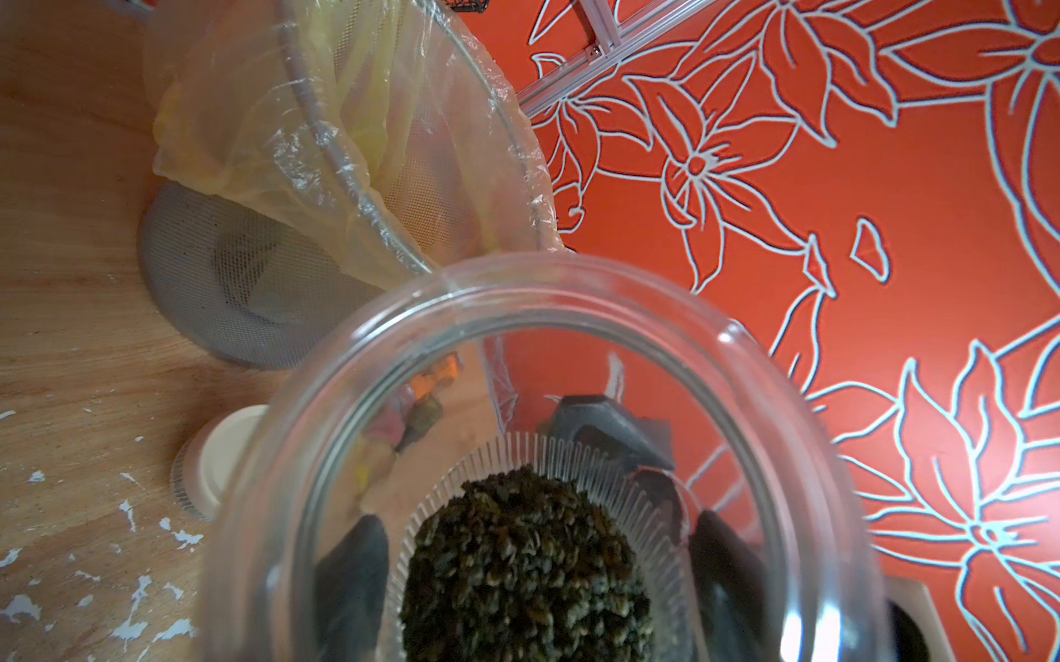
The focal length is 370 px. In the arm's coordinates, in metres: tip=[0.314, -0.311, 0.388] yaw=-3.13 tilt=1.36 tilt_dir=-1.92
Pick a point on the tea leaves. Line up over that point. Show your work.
Tea leaves: pixel (521, 572)
Going straight down, the gripper lands at: (54, 601)
Error right in the image ≈ -0.018 m (as if seen from straight overhead; perspective puts the point's pixel right of the landing spot)
Error up in the image ≈ -0.011 m (as if seen from straight overhead; perspective puts the point's pixel above the landing spot)
Image right, in the arm's axes = (cos(yaw), sin(yaw)) = (cos(-3.13), sin(-3.13)) = (-1.000, -0.012)
Image up, in the arm's axes = (-sin(yaw), cos(yaw)) = (0.012, -1.000)
Move = error right × image right + error up × image up = -0.018 × (-1.000, -0.012) + (-0.011) × (0.012, -1.000) = (0.018, 0.011) m
Goal = tip + move = (0.314, -0.311) + (0.018, 0.011) = (0.332, -0.300) m
Length of the move = √(0.018² + 0.011²) = 0.021 m
Lined up before moving (within 0.02 m)? 0.021 ≥ 0.02, so no
